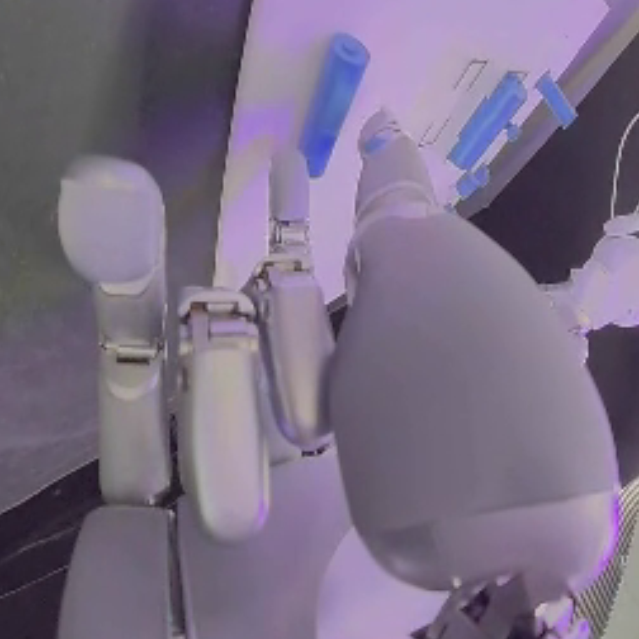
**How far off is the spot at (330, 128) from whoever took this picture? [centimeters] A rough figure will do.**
12cm

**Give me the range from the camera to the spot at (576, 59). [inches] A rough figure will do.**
11in

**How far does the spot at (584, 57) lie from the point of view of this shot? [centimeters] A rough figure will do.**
29cm

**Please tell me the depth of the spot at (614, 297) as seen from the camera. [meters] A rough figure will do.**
0.30m

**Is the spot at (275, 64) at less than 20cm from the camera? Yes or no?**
Yes

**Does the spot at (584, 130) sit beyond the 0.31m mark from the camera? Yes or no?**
Yes

